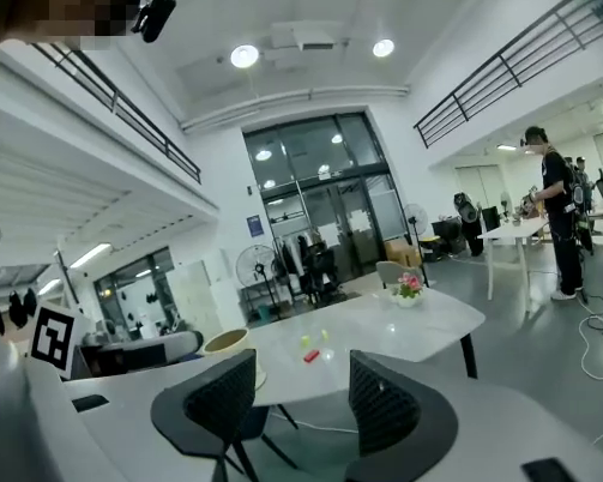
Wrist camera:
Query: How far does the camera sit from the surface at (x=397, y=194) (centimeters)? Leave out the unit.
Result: 475
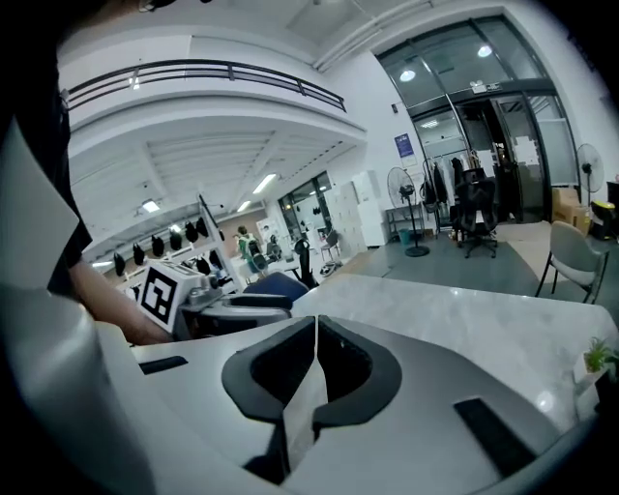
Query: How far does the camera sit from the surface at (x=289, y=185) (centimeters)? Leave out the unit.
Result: 505
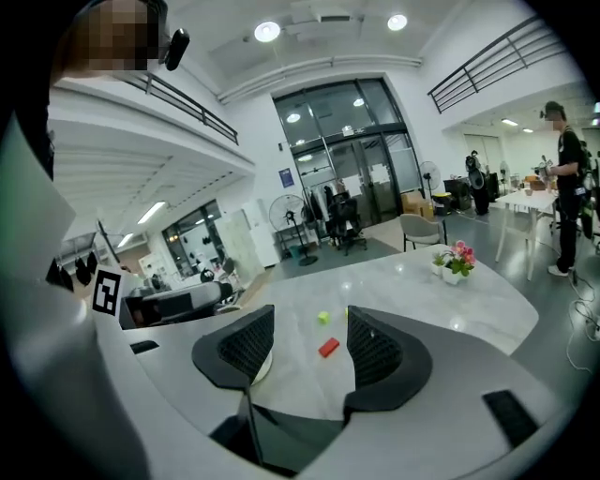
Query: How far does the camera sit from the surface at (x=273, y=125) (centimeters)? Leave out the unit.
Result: 312
